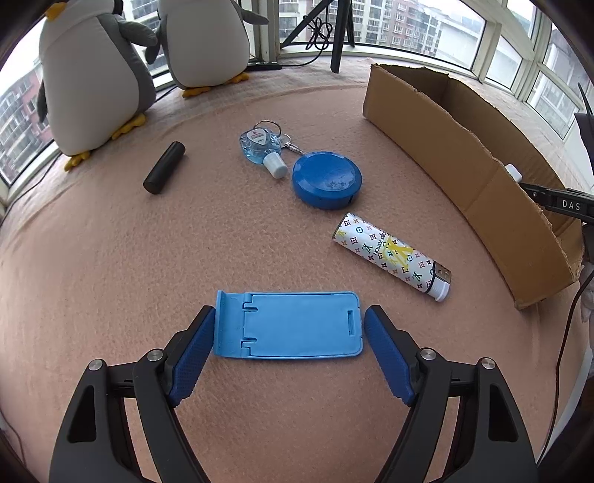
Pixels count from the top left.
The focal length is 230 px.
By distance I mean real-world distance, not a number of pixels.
Operator: Compute the norm of the vector from pixel (321, 429) to pixel (345, 130).
Robot: 235 mm.
Operator: depth of pixel (366, 153)
Robot: 180 mm.
Operator: Determine whether pixel (139, 202) is positioned farther from the camera than pixel (321, 429). Answer yes or no.
Robot: Yes.
Operator: Tell me how far into the scene pixel (345, 130) sits, measured from the camera.
Robot: 197 mm.
